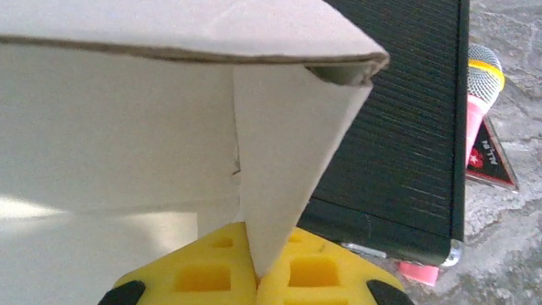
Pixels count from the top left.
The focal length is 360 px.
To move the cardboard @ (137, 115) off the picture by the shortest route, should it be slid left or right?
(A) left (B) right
A
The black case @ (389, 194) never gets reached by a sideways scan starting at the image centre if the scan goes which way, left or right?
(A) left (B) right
A
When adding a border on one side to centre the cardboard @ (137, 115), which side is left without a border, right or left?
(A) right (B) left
A
